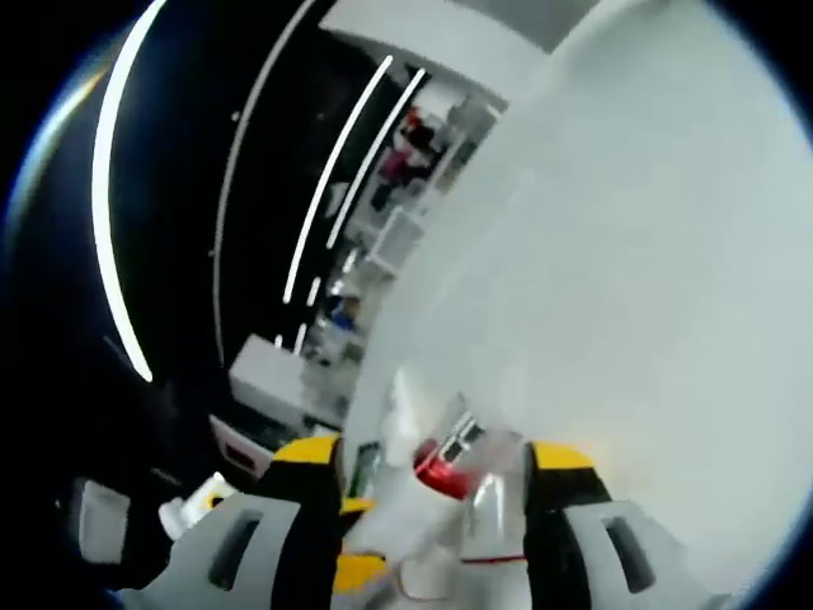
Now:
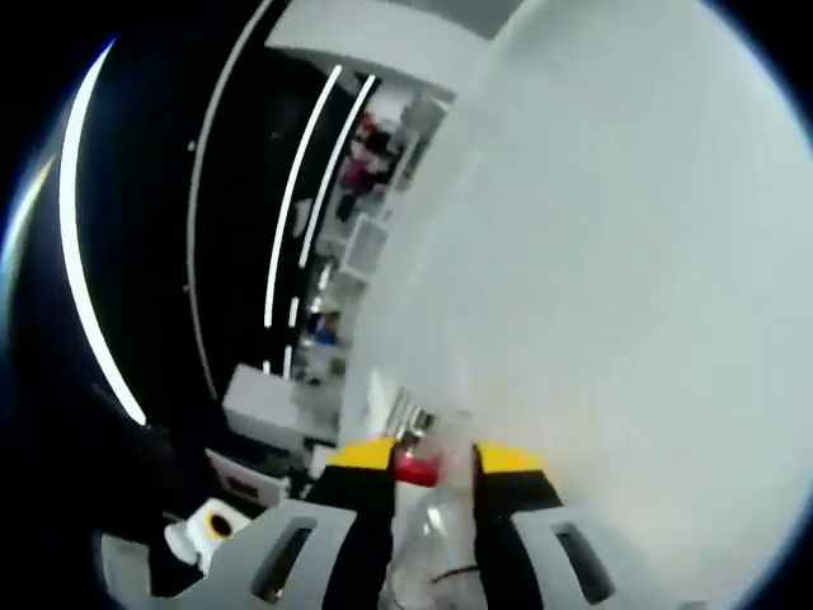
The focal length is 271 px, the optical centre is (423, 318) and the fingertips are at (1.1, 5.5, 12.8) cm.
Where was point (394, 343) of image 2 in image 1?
[419, 339]
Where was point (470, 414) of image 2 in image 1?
[497, 413]
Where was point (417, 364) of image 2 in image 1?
[440, 361]
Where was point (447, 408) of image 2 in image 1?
[475, 405]
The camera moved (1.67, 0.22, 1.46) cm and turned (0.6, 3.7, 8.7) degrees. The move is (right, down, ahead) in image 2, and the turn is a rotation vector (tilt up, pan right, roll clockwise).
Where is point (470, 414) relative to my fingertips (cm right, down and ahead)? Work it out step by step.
Match in image 1: (497, 413)
Lens distortion: too large to triangulate
Depth by eye ≈ 13.9 cm
Right of the camera ≈ 2.6 cm
Down from the camera ≈ 5.3 cm
From the fingertips = (right, down, depth) - fingertips = (2.6, 5.3, 13.9) - (1.1, 5.5, 12.8) = (1.5, -0.2, 1.1) cm
Between the fingers? maybe
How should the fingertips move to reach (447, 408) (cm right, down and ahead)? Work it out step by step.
Match in image 1: (475, 405)
Lens distortion: small
With the camera's turn undone = (475, 405) rotated by (-0.6, -3.7, -8.7) degrees = (470, 400)
Disparity in x = 470 - 447 = 23 px
Pixels from centre = 470 - 423 = 47 px
Depth = (focal length · move right - pixels from centre · move ahead) / disparity = (271 · 1.67 - 47 · 1.46) / 23 = (452.57 - 68.62) / 23 = 383.95 / 23 = 16.7 cm
Right of the camera ≈ 1.6 cm
Down from the camera ≈ 5.8 cm
From the fingertips = (right, down, depth) - fingertips = (1.6, 5.8, 16.7) - (1.1, 5.5, 12.8) = (0.5, 0.3, 3.9) cm
Between the fingers? no
